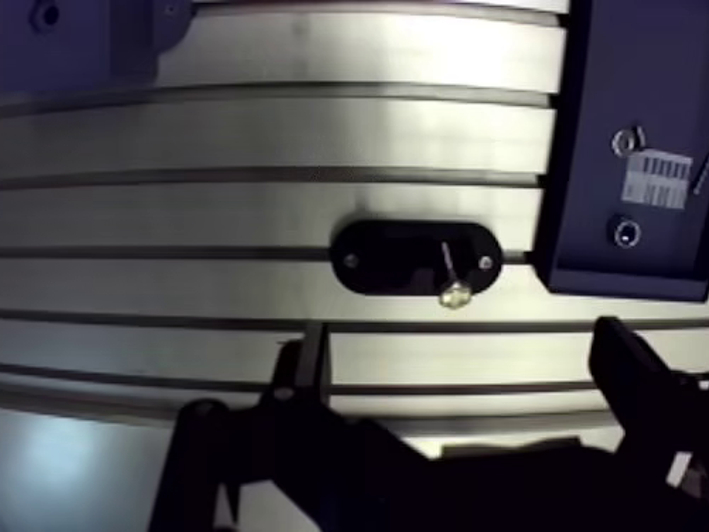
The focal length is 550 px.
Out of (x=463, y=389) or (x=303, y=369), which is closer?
(x=303, y=369)

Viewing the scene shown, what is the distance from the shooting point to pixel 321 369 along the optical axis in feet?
0.473

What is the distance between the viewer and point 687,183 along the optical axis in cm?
30.6

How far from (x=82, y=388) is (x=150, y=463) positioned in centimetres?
7.9

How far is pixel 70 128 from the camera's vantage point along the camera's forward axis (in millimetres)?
303

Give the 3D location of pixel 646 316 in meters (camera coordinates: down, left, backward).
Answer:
(0.036, -0.208, -0.348)

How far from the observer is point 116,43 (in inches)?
9.09

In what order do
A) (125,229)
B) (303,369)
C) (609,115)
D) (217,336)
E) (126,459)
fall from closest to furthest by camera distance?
1. (303,369)
2. (609,115)
3. (125,229)
4. (217,336)
5. (126,459)

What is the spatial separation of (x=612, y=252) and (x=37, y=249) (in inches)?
15.38

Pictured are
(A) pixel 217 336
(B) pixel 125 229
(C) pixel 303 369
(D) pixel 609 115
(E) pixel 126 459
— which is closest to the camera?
(C) pixel 303 369

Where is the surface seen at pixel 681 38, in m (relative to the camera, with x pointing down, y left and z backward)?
(-0.143, -0.203, -0.273)

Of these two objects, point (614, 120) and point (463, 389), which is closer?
point (614, 120)

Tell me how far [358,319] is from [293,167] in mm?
105

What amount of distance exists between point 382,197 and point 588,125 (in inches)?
5.22

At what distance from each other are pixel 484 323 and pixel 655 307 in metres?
0.130

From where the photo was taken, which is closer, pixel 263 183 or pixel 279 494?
pixel 263 183

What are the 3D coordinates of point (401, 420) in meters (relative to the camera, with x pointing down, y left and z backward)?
(0.111, -0.033, -0.376)

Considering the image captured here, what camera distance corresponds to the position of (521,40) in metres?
0.285

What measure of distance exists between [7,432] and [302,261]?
30.5cm

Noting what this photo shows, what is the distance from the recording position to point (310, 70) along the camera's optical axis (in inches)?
11.52

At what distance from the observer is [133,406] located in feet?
1.245

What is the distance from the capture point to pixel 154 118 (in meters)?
0.303

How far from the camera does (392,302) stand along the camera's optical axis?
345mm
